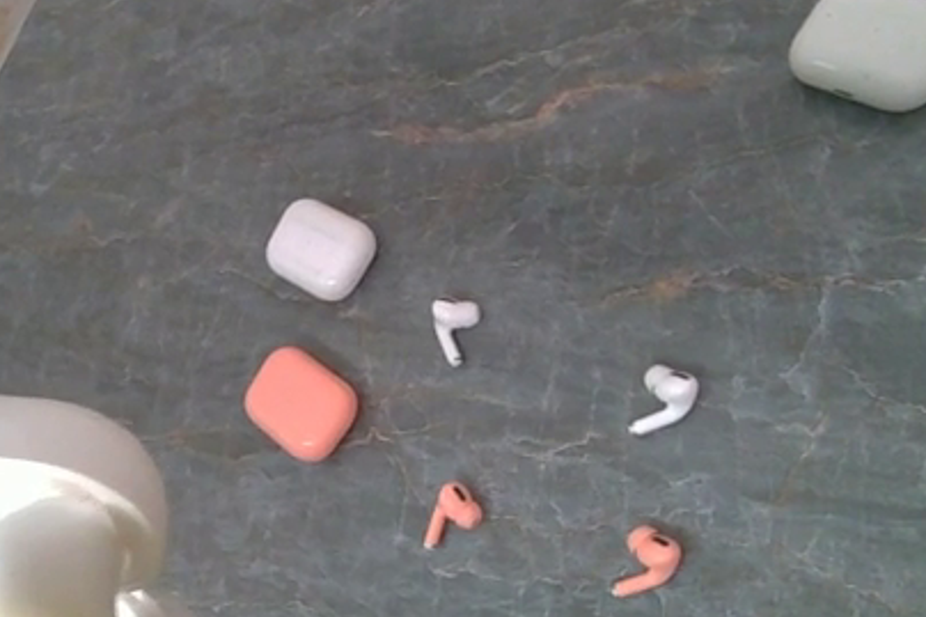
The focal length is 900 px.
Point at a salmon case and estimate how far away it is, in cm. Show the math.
Location: (301, 404)
Edge pixels: (274, 441), (326, 368)
Size in pixels = √((326 − 274)² + (441 − 368)²) = 90 px
True size ≈ 4.5 cm
Depth = focal length × true size / size in pixels = 900 × 4.5 / 90 = 45.0 cm
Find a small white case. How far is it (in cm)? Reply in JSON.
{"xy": [324, 246], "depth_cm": 46.1}
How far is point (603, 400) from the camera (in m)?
0.389
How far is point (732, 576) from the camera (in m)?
0.346
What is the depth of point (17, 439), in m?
0.088
